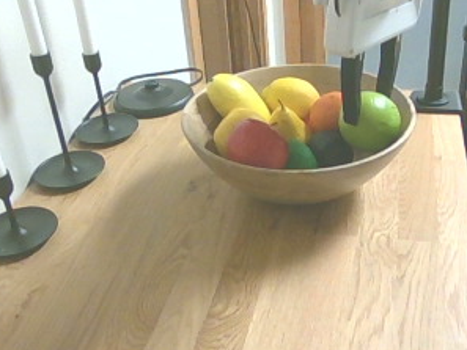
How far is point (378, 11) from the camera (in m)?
0.73
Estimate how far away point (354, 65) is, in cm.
73.5
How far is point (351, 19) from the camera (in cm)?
67.9
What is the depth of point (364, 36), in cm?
71.1
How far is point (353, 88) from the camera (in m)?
0.75
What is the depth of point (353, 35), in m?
0.69
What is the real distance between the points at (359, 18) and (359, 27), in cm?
1.1
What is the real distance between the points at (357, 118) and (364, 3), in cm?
14.9
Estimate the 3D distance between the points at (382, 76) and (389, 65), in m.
0.02
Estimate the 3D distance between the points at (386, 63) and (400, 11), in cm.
7.4
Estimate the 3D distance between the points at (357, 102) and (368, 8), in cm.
11.6
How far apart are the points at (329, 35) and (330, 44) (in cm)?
1.1
